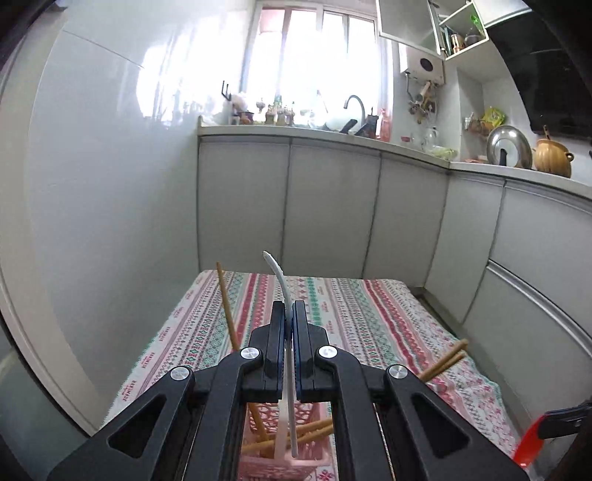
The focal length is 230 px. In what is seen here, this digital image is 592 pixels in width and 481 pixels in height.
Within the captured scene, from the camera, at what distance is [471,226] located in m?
0.76

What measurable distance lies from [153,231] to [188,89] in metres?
0.56

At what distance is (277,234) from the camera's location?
40.03 inches

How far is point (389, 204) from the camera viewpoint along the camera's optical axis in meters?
0.97

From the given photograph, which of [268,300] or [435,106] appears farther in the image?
[435,106]

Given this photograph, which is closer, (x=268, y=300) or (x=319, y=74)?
(x=268, y=300)

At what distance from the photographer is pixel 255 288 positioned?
552 millimetres

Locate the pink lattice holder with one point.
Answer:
[281, 461]

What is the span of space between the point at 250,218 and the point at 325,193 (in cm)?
34.7

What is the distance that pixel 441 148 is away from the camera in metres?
1.04

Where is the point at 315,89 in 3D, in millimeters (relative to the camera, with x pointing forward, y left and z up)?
(1369, -196, 1184)

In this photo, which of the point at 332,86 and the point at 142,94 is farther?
the point at 332,86

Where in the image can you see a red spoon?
(529, 442)

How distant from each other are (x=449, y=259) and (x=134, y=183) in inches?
51.34

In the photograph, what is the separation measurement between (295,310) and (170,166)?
2.512ft

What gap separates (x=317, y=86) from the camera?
1.36 m

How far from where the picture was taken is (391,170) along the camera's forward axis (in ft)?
3.01

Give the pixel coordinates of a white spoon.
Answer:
[276, 270]

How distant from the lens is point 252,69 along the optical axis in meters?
1.31

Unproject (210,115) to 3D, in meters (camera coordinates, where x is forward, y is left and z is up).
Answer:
(0.925, 0.386, 0.658)
